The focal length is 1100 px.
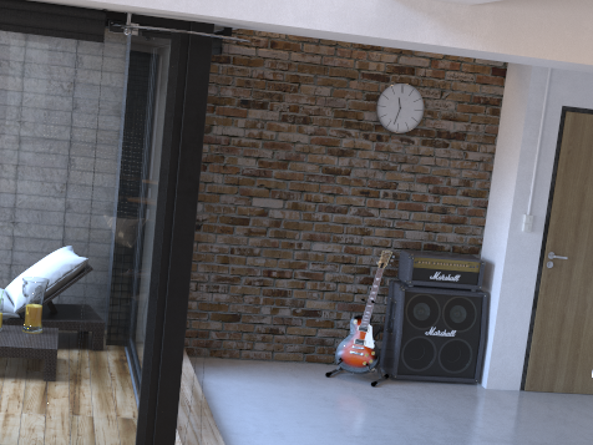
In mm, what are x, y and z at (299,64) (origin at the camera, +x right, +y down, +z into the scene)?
(24, -1132, 8030)

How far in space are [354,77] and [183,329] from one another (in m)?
3.64

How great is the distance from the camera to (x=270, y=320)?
8.25 metres

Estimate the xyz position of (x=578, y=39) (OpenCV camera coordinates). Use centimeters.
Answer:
(117, -76, 461)

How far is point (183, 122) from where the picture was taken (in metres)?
4.84

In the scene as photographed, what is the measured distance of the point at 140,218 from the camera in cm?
495

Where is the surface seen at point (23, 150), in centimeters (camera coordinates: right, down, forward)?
(-122, -32, 497)

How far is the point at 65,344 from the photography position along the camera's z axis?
5.04 meters

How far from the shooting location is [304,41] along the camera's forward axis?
802 cm

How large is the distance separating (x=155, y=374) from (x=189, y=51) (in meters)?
1.44

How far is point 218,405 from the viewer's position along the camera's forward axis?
6.98 metres

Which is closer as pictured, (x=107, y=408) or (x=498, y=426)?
(x=107, y=408)

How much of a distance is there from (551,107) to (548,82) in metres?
0.18

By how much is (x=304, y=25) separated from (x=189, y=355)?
4240 mm

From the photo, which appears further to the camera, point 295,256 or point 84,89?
point 295,256

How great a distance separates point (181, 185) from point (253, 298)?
11.2ft

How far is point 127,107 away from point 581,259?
4402 millimetres

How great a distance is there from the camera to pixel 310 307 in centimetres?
829

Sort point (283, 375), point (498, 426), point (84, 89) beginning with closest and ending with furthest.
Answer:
1. point (84, 89)
2. point (498, 426)
3. point (283, 375)

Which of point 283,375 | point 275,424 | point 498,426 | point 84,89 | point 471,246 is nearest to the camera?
point 84,89

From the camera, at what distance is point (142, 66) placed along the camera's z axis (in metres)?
4.88

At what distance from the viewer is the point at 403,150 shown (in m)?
8.27

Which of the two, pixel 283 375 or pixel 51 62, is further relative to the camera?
pixel 283 375
